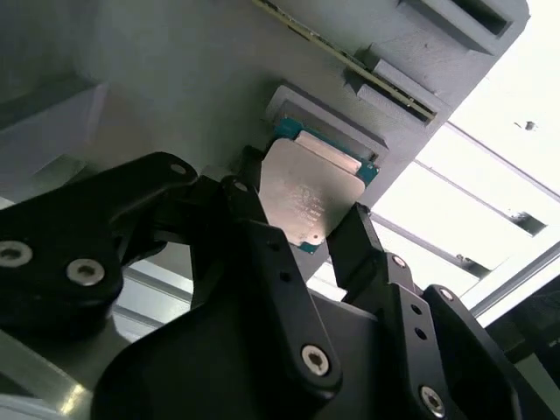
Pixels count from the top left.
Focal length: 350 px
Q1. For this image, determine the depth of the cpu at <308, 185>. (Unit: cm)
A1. 14.0 centimetres

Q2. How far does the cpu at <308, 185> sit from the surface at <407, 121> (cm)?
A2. 4.6 centimetres

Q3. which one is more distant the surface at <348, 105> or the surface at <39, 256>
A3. The surface at <348, 105>

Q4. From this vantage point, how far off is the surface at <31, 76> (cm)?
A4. 15.6 centimetres

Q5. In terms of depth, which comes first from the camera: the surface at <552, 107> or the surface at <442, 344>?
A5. The surface at <442, 344>

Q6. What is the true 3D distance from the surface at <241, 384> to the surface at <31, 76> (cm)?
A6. 16.9 centimetres

